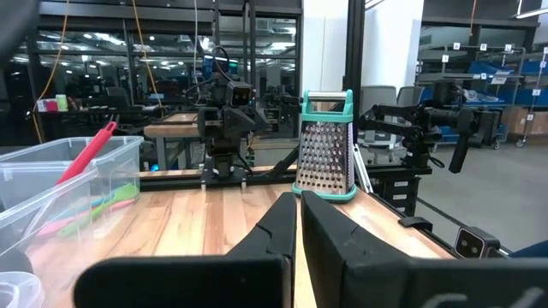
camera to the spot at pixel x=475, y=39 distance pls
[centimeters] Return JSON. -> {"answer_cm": 466.8}
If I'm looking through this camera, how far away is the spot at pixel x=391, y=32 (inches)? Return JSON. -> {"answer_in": 150.9}
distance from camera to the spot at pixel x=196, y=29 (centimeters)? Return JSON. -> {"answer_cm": 442.7}
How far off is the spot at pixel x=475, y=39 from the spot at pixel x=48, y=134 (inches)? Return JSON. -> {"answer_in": 267.2}
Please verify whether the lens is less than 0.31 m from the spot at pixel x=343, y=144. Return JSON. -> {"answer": false}
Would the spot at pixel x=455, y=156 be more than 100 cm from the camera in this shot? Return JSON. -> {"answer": false}
